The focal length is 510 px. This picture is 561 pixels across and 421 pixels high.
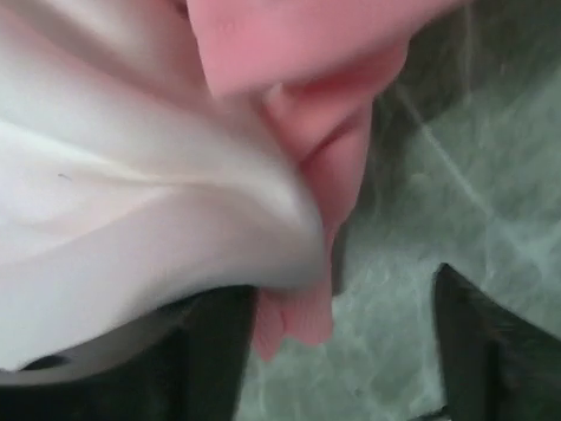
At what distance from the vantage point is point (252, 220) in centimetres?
13.3

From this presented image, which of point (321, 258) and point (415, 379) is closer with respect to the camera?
point (321, 258)

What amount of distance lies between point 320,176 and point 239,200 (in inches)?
0.97

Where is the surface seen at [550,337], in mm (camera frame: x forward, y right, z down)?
(84, 48, 23)

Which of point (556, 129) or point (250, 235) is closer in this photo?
point (250, 235)

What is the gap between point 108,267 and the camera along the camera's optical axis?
0.143m

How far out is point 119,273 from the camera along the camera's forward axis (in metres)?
0.140

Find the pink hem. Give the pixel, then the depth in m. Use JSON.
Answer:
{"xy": [295, 318], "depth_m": 0.171}

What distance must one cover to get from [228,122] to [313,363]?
0.386 feet

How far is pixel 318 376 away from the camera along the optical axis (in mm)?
211

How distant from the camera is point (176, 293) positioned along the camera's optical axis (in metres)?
0.131

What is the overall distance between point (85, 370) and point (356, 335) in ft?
0.457

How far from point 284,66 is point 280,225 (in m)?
0.044

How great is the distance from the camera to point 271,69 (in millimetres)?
106

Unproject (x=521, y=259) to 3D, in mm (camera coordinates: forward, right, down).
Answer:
(174, 87, 18)

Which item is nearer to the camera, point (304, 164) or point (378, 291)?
point (304, 164)

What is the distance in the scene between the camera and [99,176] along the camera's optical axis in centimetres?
14.7

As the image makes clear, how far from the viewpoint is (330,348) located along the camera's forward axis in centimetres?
20.5
